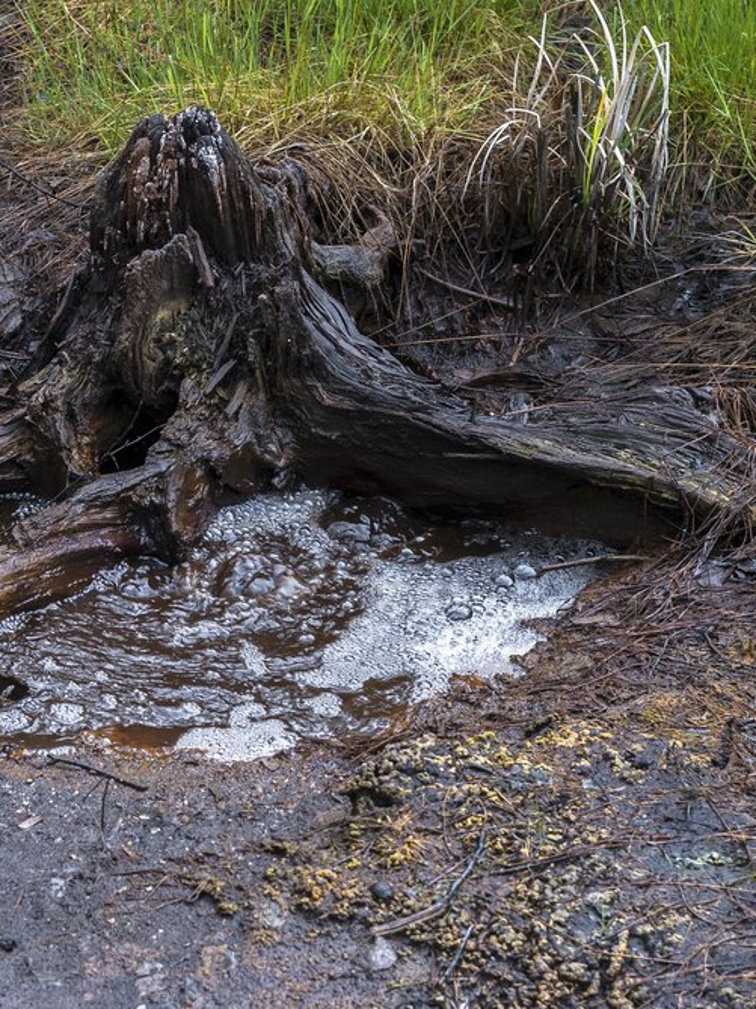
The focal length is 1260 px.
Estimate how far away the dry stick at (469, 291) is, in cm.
441.8
